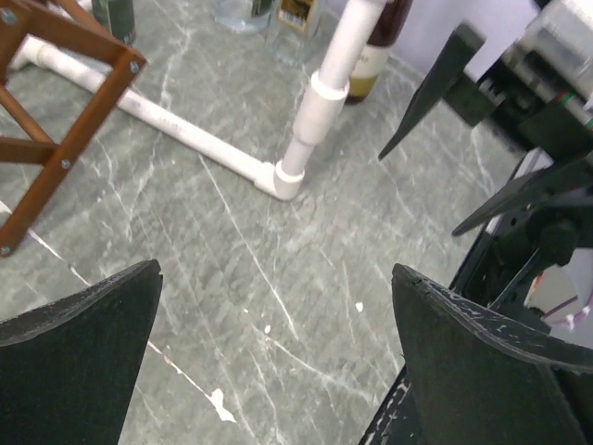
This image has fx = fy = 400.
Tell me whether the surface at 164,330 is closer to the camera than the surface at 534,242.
yes
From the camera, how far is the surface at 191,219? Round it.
about 44 cm
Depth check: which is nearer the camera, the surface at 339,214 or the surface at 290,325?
the surface at 290,325
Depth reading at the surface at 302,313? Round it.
about 42 cm
